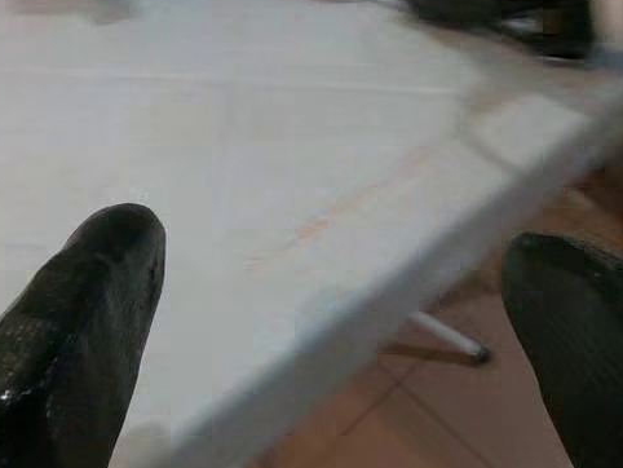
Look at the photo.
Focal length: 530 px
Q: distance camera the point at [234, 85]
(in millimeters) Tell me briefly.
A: From the lens, the point at [234, 85] is about 234 millimeters away.
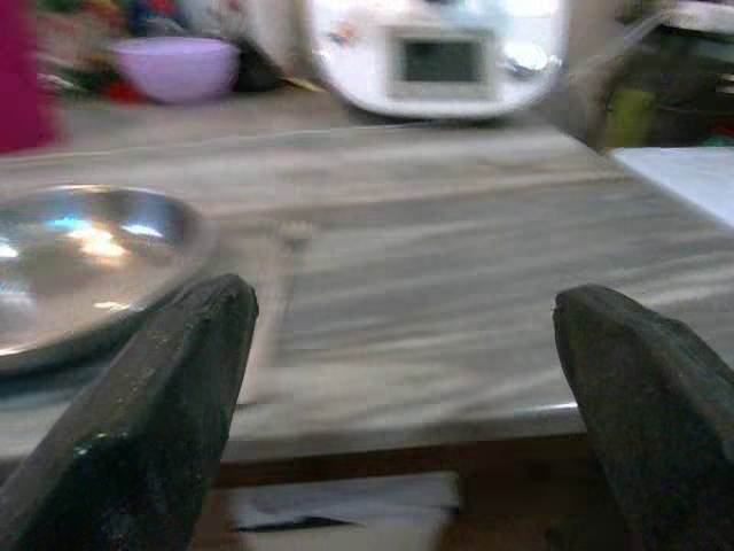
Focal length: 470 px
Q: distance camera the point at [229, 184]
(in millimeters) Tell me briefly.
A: From the lens, the point at [229, 184] is about 381 millimeters away.
